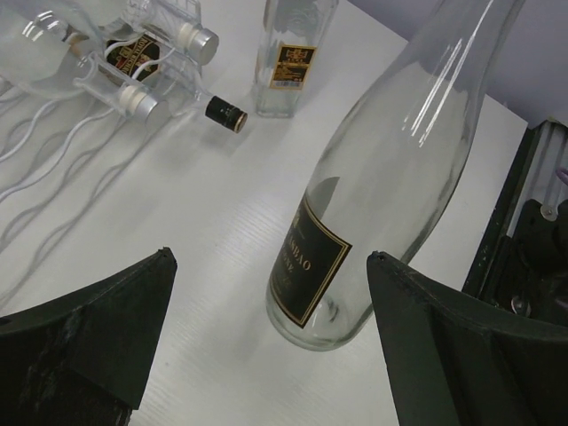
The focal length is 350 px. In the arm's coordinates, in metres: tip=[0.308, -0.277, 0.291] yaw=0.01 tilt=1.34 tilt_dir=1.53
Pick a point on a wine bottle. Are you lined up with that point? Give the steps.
Wine bottle: at (122, 19)
Going straight down, the gripper lands at: (229, 338)
Gap right in the picture: about -0.145 m
Gap up in the picture: about 0.307 m
Picture right, in the arm's axes = (cos(yaw), sin(yaw)) = (cos(0.01), sin(0.01)) = (1.000, 0.010)
Picture up, in the arm's axes = (-sin(yaw), cos(yaw)) = (-0.010, 1.000)
Move = gap right * picture right + gap up * picture up = -0.145 * (1.000, 0.010) + 0.307 * (-0.010, 1.000) = (-0.148, 0.306) m
Goal = tip + move = (0.308, -0.277) + (-0.148, 0.306) = (0.160, 0.029) m
Length of the move = sqrt((-0.148)^2 + 0.306^2) = 0.340 m
Lined up (within 0.02 m)? 0.340 >= 0.02, so no
